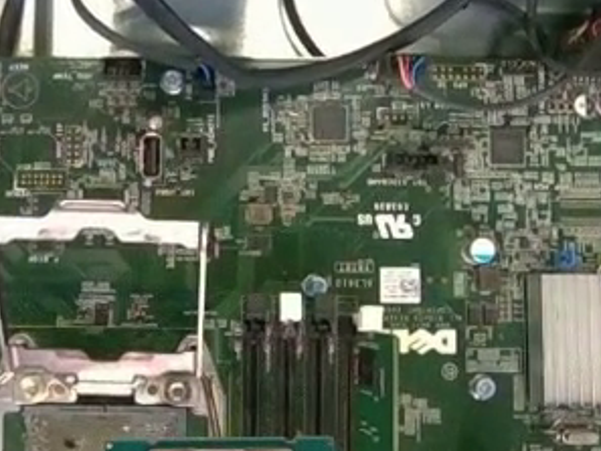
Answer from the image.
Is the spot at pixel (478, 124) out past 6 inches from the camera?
yes
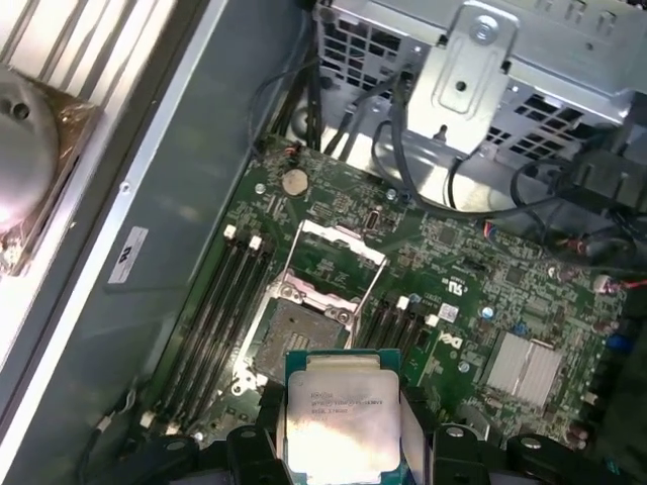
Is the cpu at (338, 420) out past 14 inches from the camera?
no
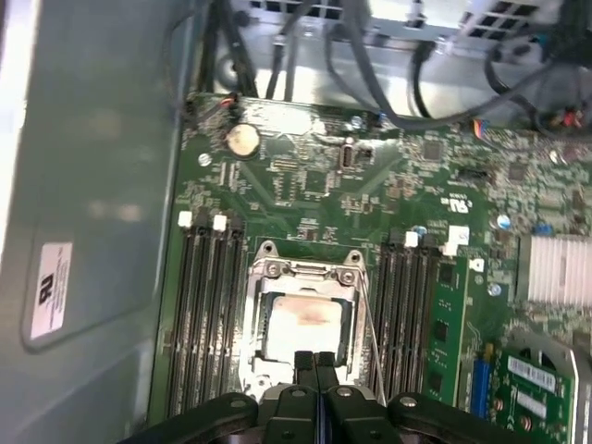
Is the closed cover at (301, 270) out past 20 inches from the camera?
no
